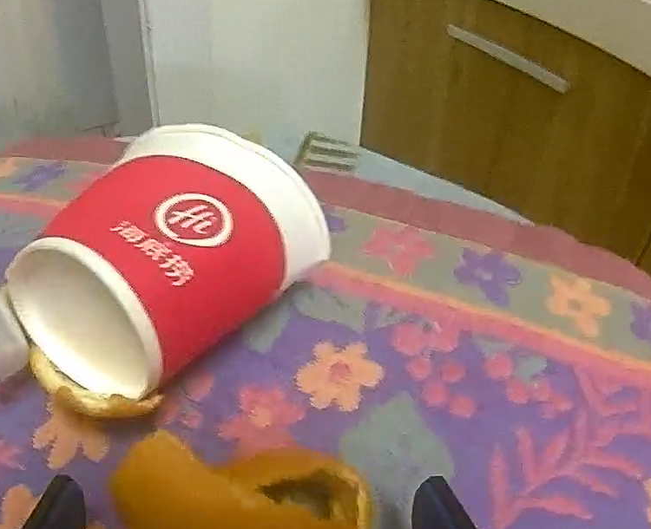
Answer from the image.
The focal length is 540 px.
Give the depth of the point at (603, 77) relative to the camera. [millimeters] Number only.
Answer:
342
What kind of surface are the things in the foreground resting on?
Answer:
They are on a table covered with a colourful floral tablecloth.
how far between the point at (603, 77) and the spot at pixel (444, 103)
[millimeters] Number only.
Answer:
200
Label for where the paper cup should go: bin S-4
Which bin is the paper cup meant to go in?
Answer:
Bin S-4
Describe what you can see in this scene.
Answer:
A paper cup with a printed logo lies on its side, with pieces of fruit peel near it. They rest on a flower-patterned covering, and a brown cabinet front with a metal handle stands behind. Two dark gripper tips show at the bottom edge.
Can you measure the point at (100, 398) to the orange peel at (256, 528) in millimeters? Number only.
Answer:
59
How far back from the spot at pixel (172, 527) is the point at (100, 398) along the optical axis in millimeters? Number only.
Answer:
30
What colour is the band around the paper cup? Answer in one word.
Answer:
Red
